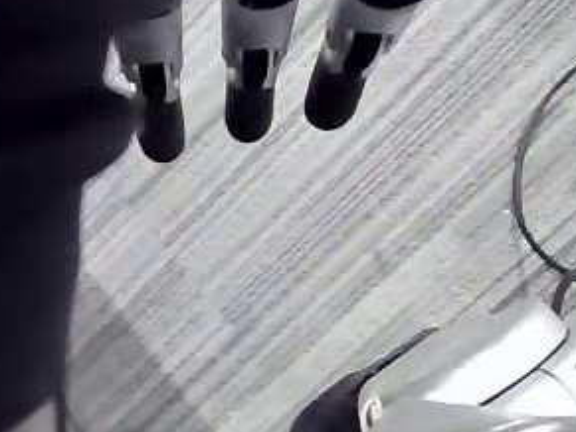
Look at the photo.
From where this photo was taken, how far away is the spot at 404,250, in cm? Roughly 61.6 cm
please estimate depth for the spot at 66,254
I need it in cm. Roughly 6.2 cm
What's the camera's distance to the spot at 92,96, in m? Roughly 0.056 m
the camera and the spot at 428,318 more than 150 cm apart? No
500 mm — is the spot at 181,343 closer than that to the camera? No
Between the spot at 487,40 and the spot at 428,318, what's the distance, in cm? Roughly 28.0 cm
